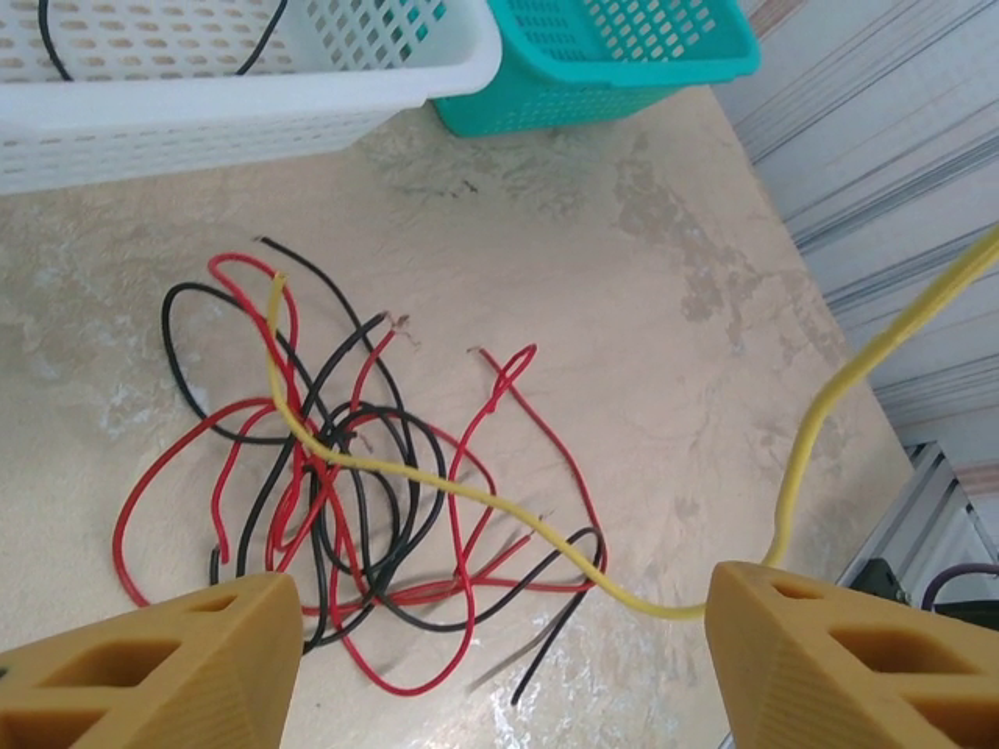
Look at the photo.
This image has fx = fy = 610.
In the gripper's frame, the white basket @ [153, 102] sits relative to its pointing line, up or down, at 65 millimetres up.
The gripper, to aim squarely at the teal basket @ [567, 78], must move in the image up.
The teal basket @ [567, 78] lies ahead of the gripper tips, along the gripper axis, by 271 millimetres.
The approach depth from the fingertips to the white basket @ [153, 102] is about 134 millimetres.
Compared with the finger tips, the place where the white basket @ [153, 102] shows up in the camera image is higher.
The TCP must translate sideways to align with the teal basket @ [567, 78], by 35 millimetres right.
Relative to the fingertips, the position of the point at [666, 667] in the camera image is lower.
